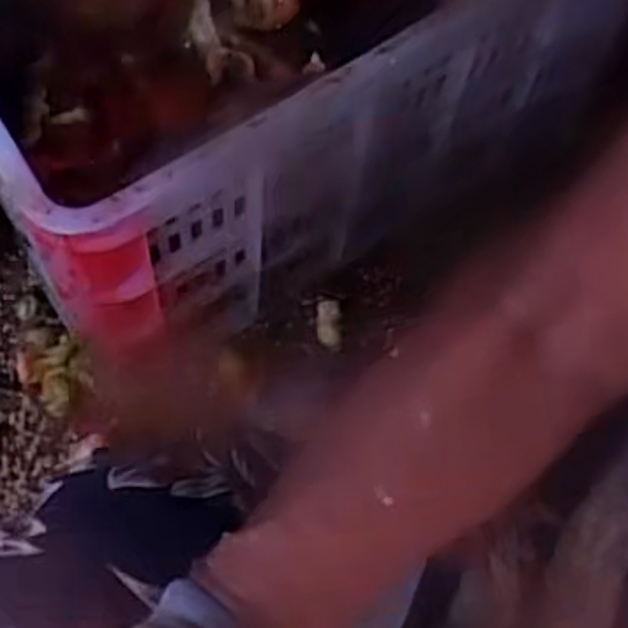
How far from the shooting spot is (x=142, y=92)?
2.350ft

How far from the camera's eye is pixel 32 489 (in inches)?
30.43

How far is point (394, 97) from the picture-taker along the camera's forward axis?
0.64 meters

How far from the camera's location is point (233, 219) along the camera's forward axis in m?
0.65

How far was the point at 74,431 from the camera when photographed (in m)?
0.78

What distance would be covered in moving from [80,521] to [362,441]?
0.452 feet

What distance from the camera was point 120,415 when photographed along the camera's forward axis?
0.79 meters

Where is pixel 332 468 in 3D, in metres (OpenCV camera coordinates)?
(0.006, 0.060, 0.400)

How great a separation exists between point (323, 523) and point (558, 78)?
52.5 centimetres

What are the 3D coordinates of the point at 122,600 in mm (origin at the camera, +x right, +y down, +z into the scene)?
(-85, 125, 442)

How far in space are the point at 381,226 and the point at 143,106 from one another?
0.759 ft

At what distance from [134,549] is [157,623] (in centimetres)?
6.2

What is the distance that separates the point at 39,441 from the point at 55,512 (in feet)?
1.16

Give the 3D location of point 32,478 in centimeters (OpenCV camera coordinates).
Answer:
(-22.1, 12.9, 77.5)

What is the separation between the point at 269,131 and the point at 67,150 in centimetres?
22.6

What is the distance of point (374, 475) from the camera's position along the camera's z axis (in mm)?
399

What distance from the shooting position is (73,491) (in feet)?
1.49

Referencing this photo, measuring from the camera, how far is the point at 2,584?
18.34 inches
